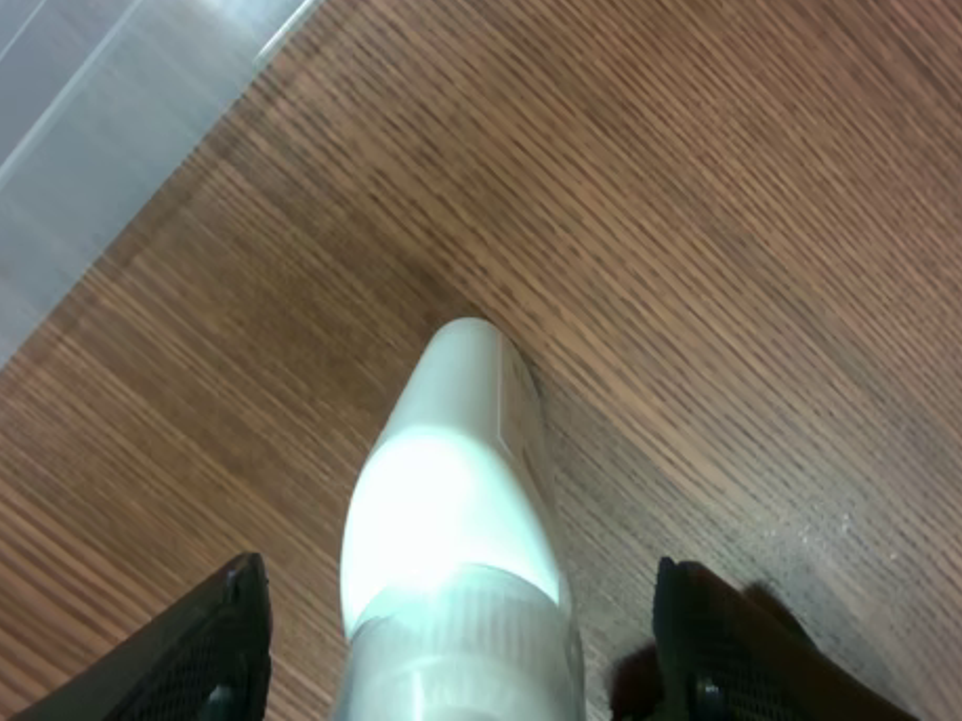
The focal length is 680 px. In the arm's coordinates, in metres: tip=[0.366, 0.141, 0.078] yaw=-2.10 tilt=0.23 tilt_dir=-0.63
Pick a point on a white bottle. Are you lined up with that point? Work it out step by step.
White bottle: at (452, 581)
Going straight down, the gripper lands at: (479, 590)
Error right in the picture ≈ -0.003 m
Error up in the picture ≈ 0.007 m
Picture right, in the arm's axes = (cos(yaw), sin(yaw)) = (cos(-2.10), sin(-2.10)) = (-0.505, -0.863)
Picture up, in the arm's axes = (-sin(yaw), cos(yaw)) = (0.863, -0.505)
Move = error right × picture right + error up × picture up = -0.003 × (-0.505, -0.863) + 0.007 × (0.863, -0.505) = (0.008, -0.001) m
Target = tip + move = (0.366, 0.141) + (0.008, -0.001) = (0.374, 0.140) m
Length of the move = √(0.008² + (-0.001)²) = 0.008 m
Lined up (within 0.02 m)? 0.008 < 0.02, so yes
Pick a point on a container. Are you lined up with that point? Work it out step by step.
Container: at (40, 80)
Going straight down, the gripper lands at: (479, 590)
Error right in the picture ≈ -0.108 m
Error up in the picture ≈ 0.083 m
Picture right, in the arm's axes = (cos(yaw), sin(yaw)) = (cos(-2.10), sin(-2.10)) = (-0.505, -0.863)
Picture up, in the arm's axes = (-sin(yaw), cos(yaw)) = (0.863, -0.505)
Move = error right × picture right + error up × picture up = -0.108 × (-0.505, -0.863) + 0.083 × (0.863, -0.505) = (0.126, 0.051) m
Target = tip + move = (0.366, 0.141) + (0.126, 0.051) = (0.492, 0.192) m
Length of the move = √(0.126² + 0.051²) = 0.136 m
Lined up (within 0.02 m)? 0.136 ≥ 0.02, so no
